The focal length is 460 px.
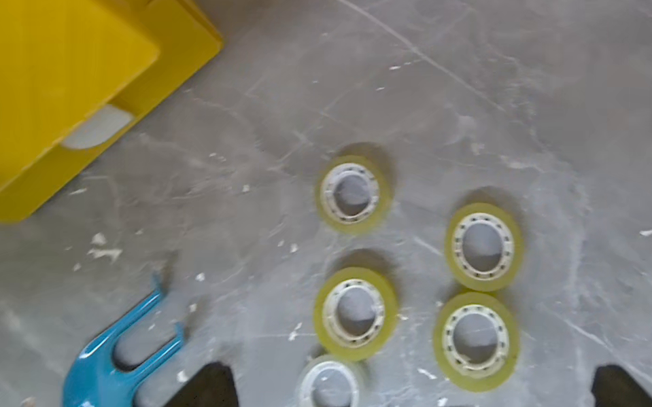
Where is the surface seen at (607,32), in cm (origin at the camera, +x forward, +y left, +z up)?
(27.0, -18.9, 10.5)

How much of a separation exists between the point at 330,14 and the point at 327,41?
0.068ft

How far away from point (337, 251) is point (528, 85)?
0.162 meters

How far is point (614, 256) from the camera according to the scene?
0.256 m

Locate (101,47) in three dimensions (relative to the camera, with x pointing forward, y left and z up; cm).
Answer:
(16.1, 7.3, 4.9)

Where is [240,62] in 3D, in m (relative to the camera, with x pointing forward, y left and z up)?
(0.344, 0.061, 0.099)

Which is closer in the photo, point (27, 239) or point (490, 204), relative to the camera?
point (490, 204)

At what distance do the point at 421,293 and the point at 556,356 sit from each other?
0.083 m

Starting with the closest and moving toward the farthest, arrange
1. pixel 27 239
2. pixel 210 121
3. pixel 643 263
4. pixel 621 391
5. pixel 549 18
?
pixel 621 391
pixel 643 263
pixel 549 18
pixel 210 121
pixel 27 239

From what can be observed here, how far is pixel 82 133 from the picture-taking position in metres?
0.327

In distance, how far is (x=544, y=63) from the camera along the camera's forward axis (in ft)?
0.918

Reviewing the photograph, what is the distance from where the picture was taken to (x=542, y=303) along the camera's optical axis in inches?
10.49

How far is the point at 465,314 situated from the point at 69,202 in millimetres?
286

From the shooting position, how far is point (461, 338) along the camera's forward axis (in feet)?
0.911

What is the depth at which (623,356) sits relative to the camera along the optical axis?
251mm

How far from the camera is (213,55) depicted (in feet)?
1.129

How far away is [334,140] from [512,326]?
0.510 ft

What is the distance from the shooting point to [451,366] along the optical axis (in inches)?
10.32

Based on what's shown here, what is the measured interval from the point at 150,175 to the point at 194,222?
1.91 inches

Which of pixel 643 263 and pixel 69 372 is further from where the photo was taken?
pixel 69 372

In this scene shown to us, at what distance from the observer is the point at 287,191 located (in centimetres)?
32.0

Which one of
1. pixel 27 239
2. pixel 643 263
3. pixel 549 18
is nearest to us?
pixel 643 263

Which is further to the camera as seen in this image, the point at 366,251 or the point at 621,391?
the point at 366,251
